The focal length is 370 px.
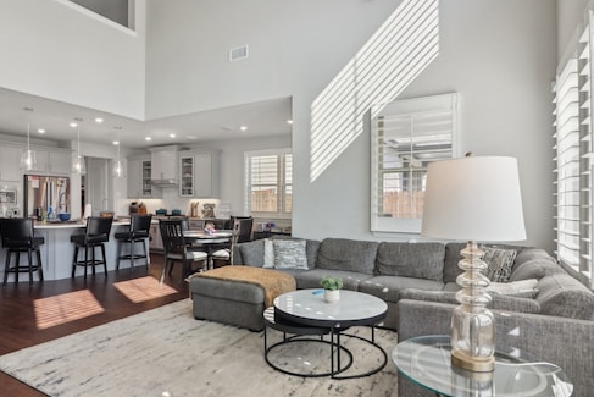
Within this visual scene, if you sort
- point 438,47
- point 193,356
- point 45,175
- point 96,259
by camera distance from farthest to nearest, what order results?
point 45,175
point 96,259
point 438,47
point 193,356

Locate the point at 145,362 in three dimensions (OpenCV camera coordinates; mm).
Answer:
(-1185, 1278, 2849)

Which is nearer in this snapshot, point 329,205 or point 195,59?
point 329,205

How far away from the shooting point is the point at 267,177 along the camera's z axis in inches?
318

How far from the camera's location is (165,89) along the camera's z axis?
6214mm

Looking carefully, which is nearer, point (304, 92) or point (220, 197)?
point (304, 92)

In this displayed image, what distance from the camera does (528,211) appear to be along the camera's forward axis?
3.88 m

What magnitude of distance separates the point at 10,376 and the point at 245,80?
4.35 meters

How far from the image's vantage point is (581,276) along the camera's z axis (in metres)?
2.69

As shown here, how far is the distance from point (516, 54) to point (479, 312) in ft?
11.5

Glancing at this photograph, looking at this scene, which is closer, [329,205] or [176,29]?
[329,205]

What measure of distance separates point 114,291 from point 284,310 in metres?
3.44

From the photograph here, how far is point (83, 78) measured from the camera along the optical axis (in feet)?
18.2

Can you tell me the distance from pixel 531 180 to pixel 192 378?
3.67 meters

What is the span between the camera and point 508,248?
12.4ft

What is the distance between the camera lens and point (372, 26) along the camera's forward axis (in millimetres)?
4632

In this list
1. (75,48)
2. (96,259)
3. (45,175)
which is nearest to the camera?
(75,48)

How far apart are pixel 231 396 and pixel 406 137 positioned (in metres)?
3.32

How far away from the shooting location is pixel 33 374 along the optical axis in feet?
8.56

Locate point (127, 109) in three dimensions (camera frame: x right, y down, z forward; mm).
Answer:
(-2855, -1492, 6206)

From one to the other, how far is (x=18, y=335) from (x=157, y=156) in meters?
6.22

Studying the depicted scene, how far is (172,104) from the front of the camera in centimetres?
611

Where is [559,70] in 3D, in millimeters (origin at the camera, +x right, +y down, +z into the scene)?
(2388, -1167, 3554)
